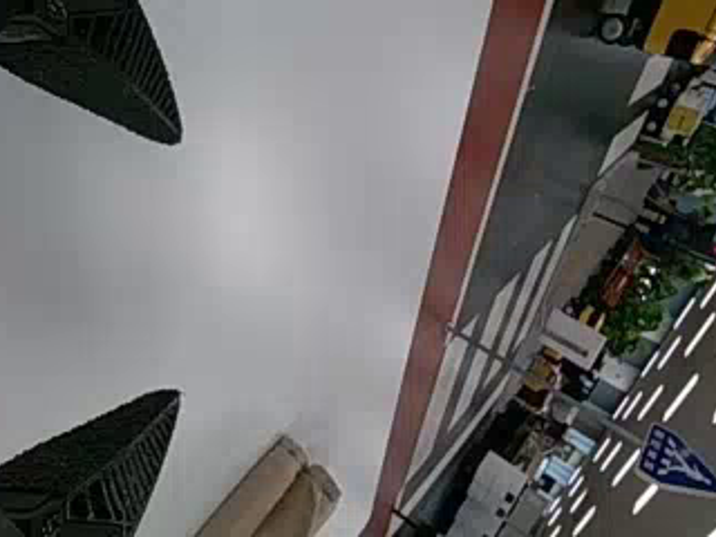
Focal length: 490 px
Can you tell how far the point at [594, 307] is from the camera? 847.6 centimetres
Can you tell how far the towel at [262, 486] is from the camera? 50.1 centimetres
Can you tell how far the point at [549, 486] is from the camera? 831.6 centimetres
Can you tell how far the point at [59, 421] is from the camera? 28.2 centimetres
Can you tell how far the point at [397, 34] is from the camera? 35.7 centimetres
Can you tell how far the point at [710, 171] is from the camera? 764.4 centimetres
